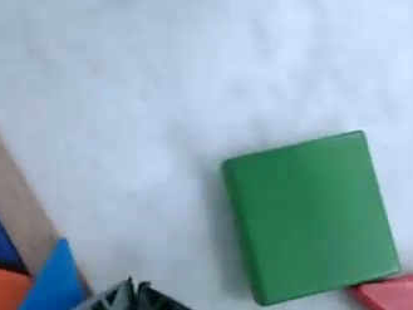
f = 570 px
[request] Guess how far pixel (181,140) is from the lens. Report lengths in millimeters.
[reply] ~141 mm.
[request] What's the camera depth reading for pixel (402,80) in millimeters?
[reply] ~153 mm.
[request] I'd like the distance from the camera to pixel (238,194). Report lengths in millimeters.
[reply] ~132 mm.
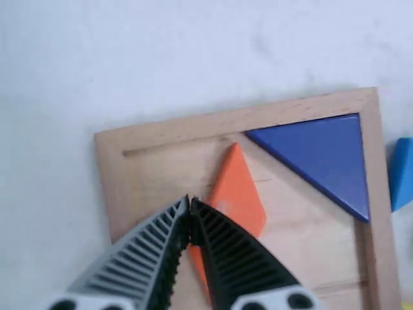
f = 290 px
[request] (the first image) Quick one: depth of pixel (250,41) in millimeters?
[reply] ~147 mm.
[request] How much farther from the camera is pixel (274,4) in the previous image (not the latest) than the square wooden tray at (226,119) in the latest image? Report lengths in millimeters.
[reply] 28 mm.
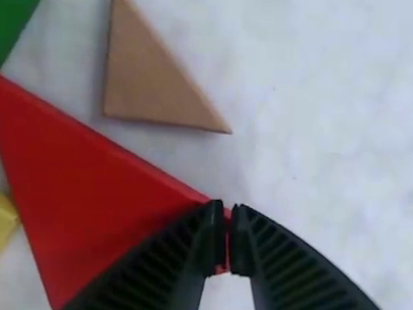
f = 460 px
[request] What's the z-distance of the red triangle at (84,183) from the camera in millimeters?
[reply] ~125 mm.
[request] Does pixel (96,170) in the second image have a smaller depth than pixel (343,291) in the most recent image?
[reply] No.
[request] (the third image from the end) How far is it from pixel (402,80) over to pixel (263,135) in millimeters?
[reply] ~40 mm.
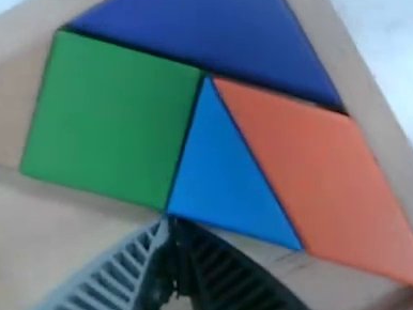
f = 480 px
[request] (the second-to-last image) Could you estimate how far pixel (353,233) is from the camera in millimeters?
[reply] ~137 mm.
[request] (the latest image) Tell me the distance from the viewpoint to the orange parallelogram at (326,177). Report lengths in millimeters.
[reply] ~121 mm.
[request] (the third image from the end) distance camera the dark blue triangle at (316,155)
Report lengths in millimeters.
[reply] ~124 mm.
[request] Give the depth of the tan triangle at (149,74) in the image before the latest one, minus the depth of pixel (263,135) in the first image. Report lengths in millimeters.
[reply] -22 mm.
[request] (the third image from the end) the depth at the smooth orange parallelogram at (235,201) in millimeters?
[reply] ~125 mm.
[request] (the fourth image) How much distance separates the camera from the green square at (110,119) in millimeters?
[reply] ~120 mm.
